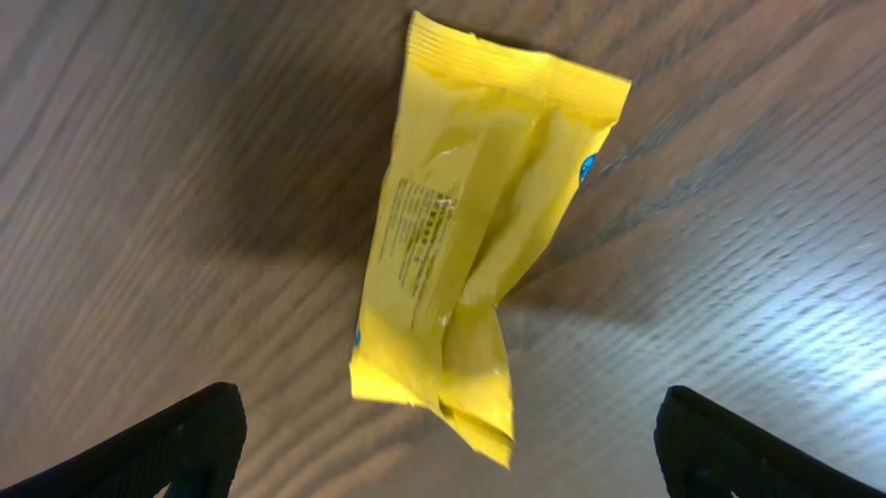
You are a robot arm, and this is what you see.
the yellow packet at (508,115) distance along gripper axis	0.059 m
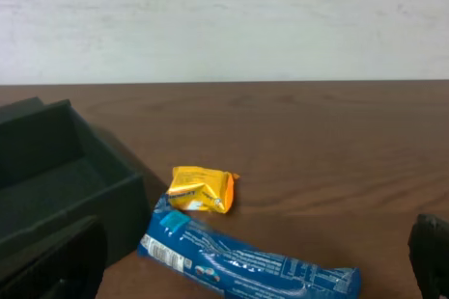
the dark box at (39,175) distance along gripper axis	0.235 m
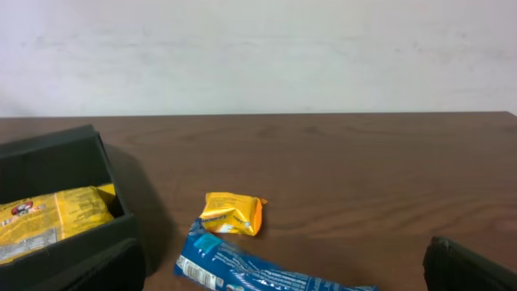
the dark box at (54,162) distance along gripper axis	0.228 m
